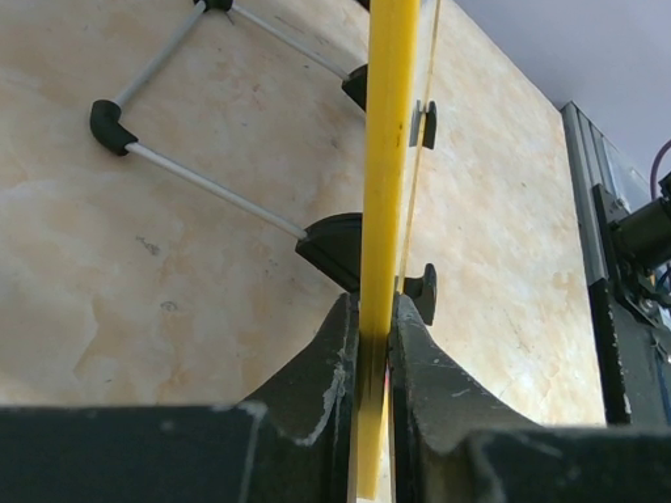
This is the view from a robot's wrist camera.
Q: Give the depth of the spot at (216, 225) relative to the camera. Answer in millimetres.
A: 253 millimetres
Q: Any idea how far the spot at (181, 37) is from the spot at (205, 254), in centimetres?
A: 13.5 centimetres
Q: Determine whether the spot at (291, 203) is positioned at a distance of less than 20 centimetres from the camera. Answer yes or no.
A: no
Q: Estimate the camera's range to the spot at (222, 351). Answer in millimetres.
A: 222 millimetres
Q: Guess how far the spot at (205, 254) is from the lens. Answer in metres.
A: 0.240 metres
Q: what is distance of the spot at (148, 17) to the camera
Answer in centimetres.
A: 29.6 centimetres
